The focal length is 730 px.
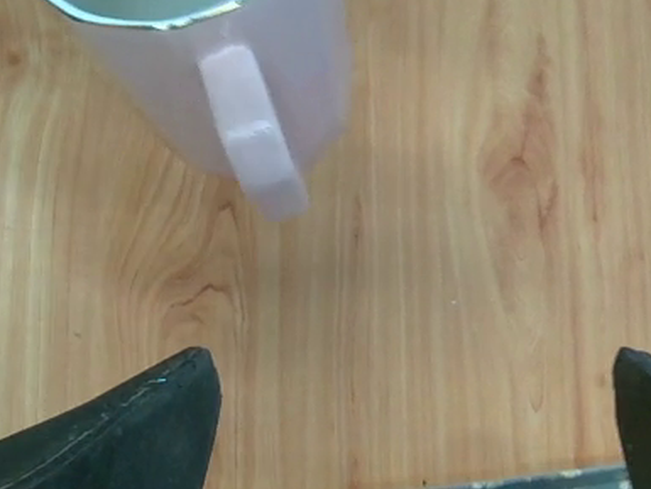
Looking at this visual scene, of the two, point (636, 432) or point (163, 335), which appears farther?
point (163, 335)

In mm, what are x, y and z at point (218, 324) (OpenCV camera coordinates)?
(-48, 37, 346)

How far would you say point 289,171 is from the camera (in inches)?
7.57

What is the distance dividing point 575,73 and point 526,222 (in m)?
0.114

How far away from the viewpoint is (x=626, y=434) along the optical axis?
0.436ft

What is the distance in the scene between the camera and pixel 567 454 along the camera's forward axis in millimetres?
401

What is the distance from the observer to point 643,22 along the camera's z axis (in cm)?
49.7

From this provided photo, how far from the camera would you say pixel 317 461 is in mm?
348

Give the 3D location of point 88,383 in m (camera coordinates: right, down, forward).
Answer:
(-0.099, 0.059, 0.321)

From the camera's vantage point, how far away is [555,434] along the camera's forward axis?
401 mm

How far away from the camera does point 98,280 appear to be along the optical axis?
1.086 feet

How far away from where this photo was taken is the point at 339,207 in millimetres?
381

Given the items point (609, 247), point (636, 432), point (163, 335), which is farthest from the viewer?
point (609, 247)

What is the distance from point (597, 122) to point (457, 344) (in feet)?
0.610

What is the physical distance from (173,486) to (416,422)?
0.262m

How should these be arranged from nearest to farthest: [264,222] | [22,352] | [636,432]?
[636,432] → [22,352] → [264,222]

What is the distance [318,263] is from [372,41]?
0.431ft

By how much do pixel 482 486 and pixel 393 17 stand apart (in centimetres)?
26.4

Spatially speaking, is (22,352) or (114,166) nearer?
(22,352)

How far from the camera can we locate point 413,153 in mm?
404

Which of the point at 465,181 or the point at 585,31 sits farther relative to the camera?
the point at 585,31

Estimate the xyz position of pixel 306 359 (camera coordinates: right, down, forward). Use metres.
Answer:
(-0.008, 0.056, 0.357)

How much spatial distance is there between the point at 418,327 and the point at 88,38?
235 mm
